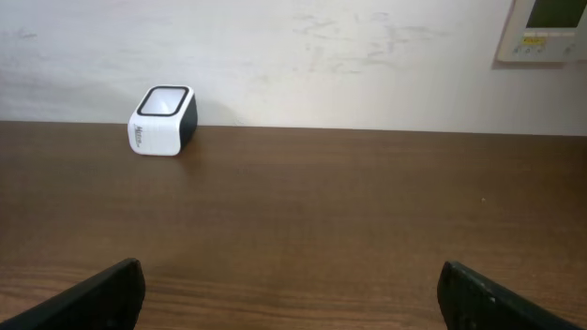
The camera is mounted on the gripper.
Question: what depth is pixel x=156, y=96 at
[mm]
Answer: about 541 mm

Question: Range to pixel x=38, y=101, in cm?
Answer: about 63.3 cm

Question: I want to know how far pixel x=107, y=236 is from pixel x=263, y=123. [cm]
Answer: about 36.7 cm

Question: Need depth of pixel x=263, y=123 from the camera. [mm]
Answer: about 634 mm

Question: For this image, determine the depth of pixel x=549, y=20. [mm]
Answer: about 505 mm

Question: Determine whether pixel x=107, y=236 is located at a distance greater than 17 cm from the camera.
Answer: yes

